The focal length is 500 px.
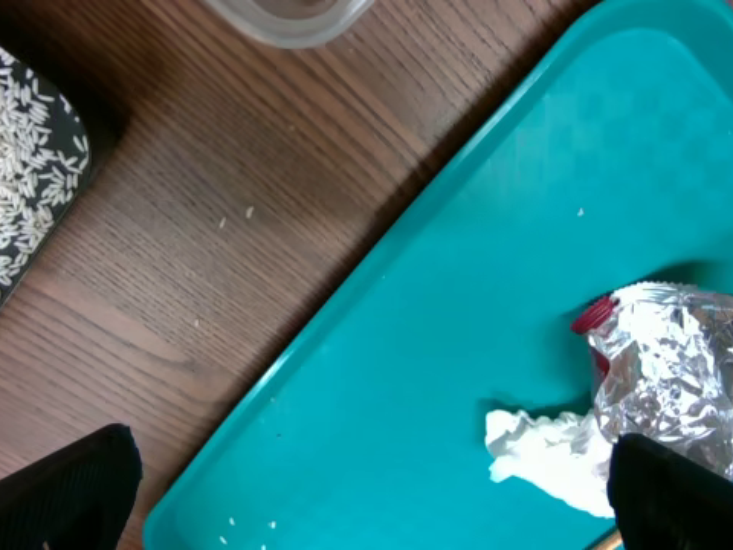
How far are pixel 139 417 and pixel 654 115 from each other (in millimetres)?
300

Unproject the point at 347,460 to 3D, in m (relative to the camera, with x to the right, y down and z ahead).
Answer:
(-0.011, 0.109, 0.293)

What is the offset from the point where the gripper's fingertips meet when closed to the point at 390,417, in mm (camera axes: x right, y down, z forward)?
(12, 47, 185)

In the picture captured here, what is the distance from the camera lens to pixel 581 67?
0.206 meters

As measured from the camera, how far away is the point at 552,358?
10.52 inches

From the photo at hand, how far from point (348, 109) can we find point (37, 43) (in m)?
0.125

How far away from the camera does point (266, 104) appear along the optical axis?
0.209m

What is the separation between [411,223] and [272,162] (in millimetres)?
68

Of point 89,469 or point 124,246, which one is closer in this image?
point 89,469

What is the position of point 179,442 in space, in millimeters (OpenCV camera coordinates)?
(-107, 96, 285)

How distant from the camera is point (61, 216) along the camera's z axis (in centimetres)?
22.2

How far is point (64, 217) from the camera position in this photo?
0.224 metres

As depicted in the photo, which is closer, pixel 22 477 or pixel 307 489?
pixel 22 477

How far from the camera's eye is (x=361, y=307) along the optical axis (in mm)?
249

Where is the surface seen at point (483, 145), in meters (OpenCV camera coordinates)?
(0.050, -0.055, 0.212)

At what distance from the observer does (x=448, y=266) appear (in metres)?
0.241

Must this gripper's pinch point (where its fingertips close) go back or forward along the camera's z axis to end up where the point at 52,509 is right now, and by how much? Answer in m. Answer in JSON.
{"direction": "back", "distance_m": 0.023}

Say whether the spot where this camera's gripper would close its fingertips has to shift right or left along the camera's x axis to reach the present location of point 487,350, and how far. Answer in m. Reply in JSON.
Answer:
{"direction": "right", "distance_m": 0.064}

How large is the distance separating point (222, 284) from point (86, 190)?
0.237 ft

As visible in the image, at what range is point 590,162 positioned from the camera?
223 mm

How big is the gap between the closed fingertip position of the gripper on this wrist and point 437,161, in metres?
0.156

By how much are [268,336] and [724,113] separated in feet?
0.781

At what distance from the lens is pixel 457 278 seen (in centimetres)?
24.5

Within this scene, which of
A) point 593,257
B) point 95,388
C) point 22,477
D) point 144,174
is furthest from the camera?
point 95,388

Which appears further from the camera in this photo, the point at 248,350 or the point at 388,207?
the point at 248,350

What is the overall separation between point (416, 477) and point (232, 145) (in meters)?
0.217

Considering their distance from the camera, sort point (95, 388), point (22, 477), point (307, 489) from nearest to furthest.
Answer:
point (22, 477) → point (95, 388) → point (307, 489)
